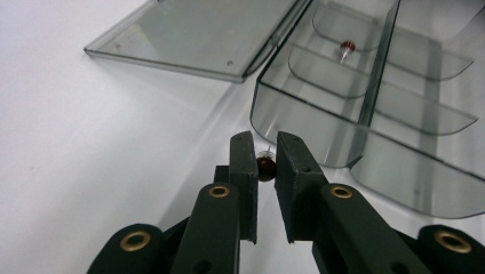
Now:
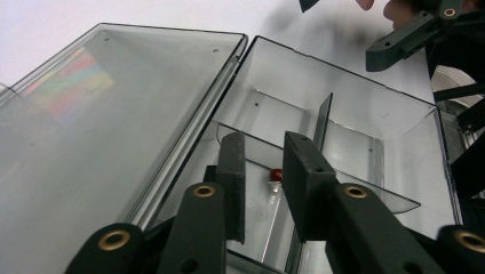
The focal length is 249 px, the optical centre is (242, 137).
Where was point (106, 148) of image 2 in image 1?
[233, 27]
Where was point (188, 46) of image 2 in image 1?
out of view
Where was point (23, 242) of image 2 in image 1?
[194, 66]
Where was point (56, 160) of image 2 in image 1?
[203, 30]
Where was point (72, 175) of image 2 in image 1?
[214, 38]
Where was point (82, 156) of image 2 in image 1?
[219, 30]
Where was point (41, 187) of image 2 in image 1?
[197, 42]
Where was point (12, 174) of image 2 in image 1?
[179, 34]
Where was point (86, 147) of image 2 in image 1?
[220, 25]
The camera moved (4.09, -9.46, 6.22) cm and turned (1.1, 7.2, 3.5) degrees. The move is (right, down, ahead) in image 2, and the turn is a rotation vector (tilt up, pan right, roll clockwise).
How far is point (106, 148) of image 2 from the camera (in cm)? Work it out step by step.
Same point in image 1: (233, 27)
Lens distortion: small
With the camera's turn undone = (233, 27) rotated by (-1.1, -7.2, -3.5) degrees = (195, 33)
Shift in y = 33 - 148 = -115 px
Pixels from centre = 33 - 137 = -104 px
Depth = (focal length * move down - pixels from centre * move ahead) / shift = (249 * (-9.46) - (-104) * 6.22) / (-115) = (-2355.54 - (-646.88)) / (-115) = -1708.66 / (-115) = 14.9 cm
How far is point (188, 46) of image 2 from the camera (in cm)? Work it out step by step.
Same point in image 1: out of view, so can't triangulate
Depth by eye ~ 21.0 cm
